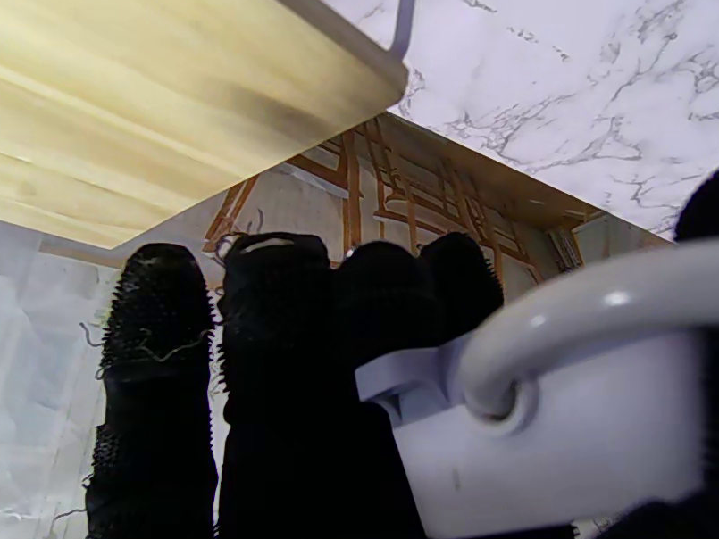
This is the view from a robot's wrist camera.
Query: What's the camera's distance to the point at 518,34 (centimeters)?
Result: 32.2 cm
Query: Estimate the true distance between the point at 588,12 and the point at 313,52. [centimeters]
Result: 27.5 cm
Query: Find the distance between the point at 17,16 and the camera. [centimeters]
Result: 10.1 cm
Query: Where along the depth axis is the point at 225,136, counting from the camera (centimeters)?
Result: 14.0 cm
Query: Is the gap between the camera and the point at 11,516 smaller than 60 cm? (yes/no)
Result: yes
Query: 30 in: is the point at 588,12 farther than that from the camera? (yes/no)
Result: no
